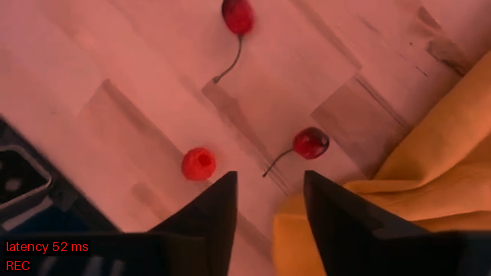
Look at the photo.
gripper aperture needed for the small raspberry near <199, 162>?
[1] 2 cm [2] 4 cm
1

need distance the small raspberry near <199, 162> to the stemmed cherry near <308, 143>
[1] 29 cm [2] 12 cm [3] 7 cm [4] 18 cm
3

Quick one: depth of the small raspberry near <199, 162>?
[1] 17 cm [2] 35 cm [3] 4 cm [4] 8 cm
1

